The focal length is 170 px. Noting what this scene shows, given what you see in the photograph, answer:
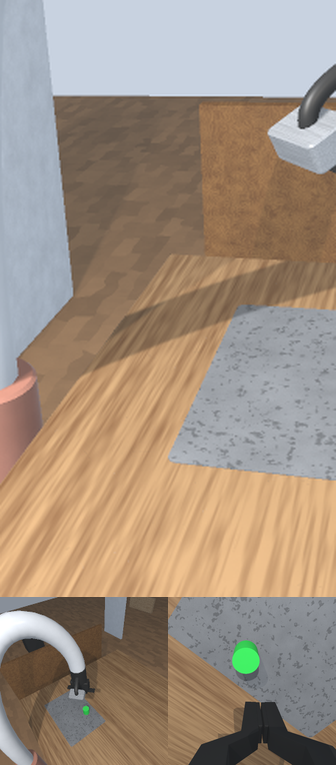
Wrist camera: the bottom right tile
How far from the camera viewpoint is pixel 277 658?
232mm

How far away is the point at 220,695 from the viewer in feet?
0.842

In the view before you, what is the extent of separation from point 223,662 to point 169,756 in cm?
21.6

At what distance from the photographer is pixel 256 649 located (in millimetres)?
206

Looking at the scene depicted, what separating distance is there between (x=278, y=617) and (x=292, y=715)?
0.152 meters

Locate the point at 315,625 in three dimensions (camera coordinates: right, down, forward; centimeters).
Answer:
(7.9, -6.9, 21.5)

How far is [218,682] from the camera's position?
24.7cm

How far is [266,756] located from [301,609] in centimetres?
25.4

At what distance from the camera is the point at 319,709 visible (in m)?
0.272

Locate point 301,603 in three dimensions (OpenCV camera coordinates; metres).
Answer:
(0.058, -0.091, 0.203)

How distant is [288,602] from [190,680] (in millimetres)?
167

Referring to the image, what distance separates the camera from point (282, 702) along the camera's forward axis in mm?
265

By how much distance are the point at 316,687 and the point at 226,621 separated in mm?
157

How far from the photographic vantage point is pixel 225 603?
0.657 feet

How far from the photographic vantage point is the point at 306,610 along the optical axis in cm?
20.7

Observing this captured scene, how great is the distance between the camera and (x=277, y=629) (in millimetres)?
215

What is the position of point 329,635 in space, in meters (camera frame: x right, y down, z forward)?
(0.099, -0.057, 0.221)
